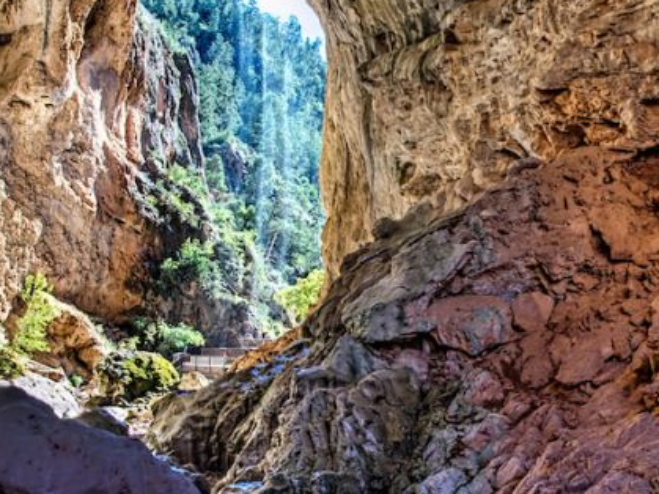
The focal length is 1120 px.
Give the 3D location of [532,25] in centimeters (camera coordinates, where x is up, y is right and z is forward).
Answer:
(268, 246, 1342)

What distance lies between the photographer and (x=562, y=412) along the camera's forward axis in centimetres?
1159

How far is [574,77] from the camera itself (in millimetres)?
13424

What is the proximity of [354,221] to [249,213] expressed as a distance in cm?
2757

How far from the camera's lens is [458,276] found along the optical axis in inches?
531

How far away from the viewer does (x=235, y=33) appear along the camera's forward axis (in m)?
65.6

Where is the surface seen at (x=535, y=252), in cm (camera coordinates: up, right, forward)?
(-7, 246, 1324)

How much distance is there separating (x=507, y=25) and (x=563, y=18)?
0.96 m

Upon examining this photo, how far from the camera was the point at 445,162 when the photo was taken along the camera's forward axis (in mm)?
15617

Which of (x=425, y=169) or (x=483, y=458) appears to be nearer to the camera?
(x=483, y=458)

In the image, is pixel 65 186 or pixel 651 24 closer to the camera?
pixel 651 24

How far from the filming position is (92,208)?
32.1 metres

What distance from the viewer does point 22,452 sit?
24.9ft

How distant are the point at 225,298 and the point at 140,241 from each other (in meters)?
3.32

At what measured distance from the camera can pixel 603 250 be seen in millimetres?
12984

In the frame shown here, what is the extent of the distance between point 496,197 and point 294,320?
27.4m

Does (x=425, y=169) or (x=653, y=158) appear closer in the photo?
(x=653, y=158)

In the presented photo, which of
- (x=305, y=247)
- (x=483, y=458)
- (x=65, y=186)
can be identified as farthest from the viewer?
(x=305, y=247)

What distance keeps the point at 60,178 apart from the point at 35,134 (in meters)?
1.52

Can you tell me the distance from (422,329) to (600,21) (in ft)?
13.6

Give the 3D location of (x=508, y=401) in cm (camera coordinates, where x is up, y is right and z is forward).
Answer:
(-170, 197, 1221)

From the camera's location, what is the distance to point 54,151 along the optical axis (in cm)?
3084

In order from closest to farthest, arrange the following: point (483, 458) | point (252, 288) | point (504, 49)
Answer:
point (483, 458) < point (504, 49) < point (252, 288)
